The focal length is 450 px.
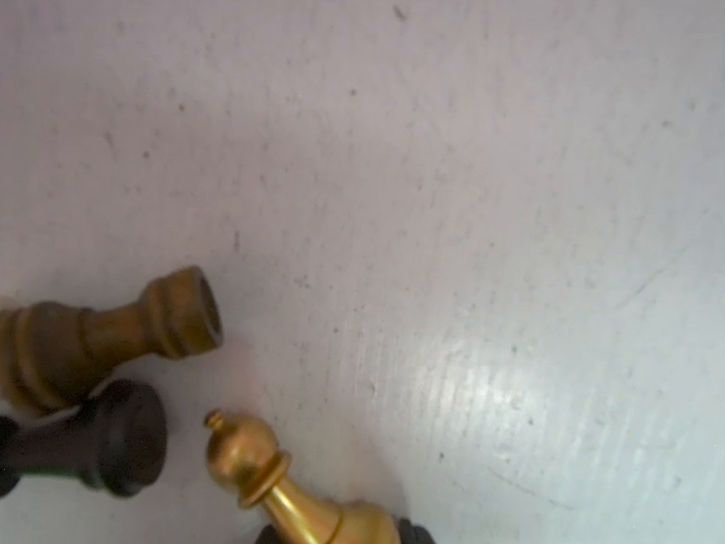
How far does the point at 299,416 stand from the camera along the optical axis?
0.285ft

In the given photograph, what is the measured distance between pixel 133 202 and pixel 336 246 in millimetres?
35

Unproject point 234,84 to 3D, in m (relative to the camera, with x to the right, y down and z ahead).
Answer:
(-0.021, -0.028, 0.072)

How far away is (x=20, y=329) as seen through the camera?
0.06 meters

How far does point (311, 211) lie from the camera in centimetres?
7.8

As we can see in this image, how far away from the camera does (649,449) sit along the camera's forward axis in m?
0.10

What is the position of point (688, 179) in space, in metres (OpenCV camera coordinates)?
(0.059, -0.015, 0.085)

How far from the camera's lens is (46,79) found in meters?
0.07

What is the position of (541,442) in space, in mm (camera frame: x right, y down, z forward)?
(38, 34, 95)

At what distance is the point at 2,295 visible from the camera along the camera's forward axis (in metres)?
0.07

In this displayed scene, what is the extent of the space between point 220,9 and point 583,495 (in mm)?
114

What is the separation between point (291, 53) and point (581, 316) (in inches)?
2.73

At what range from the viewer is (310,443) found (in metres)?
0.09

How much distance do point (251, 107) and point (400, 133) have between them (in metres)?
0.03

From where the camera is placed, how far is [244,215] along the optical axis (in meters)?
0.08

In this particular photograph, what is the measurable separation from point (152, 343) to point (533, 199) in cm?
6.9

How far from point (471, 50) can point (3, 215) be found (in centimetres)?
8.1

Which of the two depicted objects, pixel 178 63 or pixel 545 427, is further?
pixel 545 427

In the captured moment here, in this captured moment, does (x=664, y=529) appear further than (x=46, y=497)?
Yes

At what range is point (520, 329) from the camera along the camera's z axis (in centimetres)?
8.8
